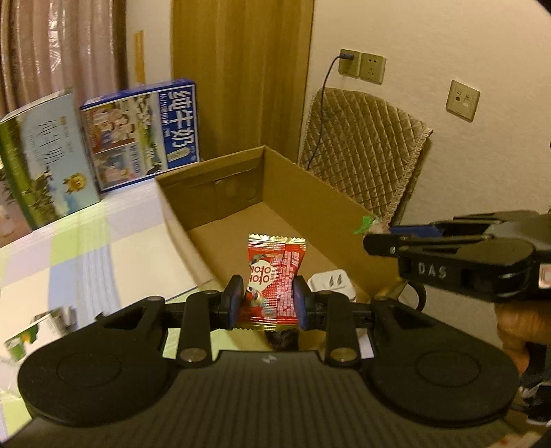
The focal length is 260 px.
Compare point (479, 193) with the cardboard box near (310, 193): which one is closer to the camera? The cardboard box near (310, 193)
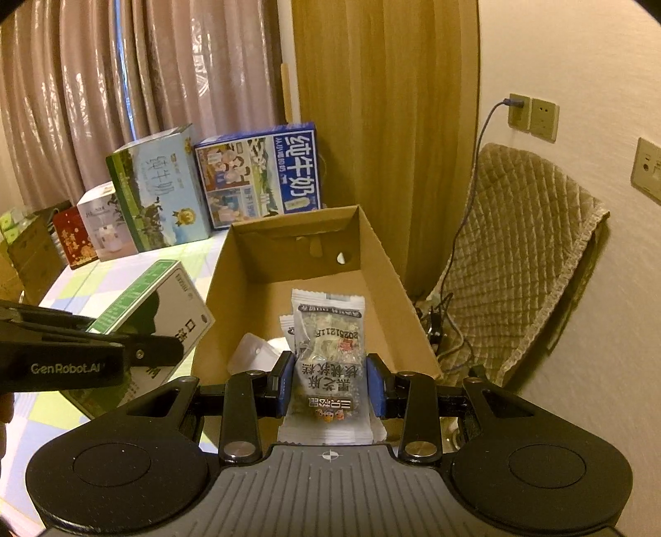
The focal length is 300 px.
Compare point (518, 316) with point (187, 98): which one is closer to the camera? Point (518, 316)
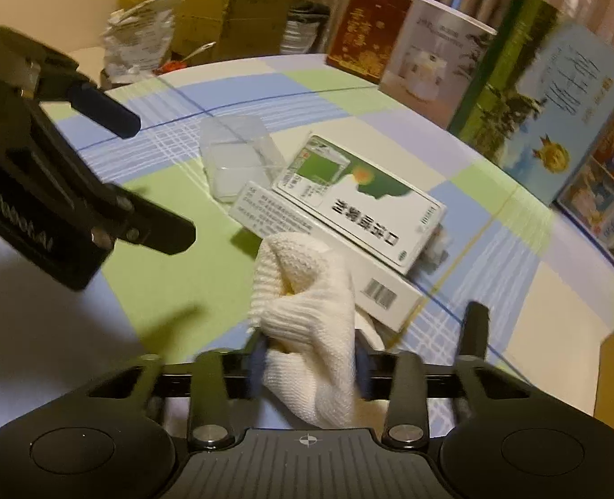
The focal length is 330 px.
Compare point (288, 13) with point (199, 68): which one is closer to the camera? Point (199, 68)
